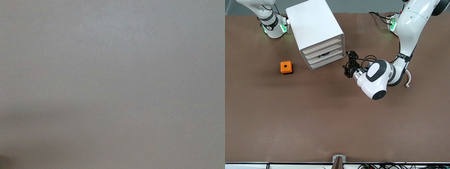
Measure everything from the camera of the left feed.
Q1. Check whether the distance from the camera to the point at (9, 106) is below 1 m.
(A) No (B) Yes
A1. B

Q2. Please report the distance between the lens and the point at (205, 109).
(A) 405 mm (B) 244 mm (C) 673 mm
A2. C

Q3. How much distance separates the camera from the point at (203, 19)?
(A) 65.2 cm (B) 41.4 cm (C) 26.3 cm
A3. A

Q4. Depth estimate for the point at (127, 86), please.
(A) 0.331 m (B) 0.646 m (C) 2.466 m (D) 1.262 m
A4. B

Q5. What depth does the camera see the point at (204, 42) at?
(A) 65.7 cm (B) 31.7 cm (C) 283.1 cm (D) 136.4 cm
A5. A

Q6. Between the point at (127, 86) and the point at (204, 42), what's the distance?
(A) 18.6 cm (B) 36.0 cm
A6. A

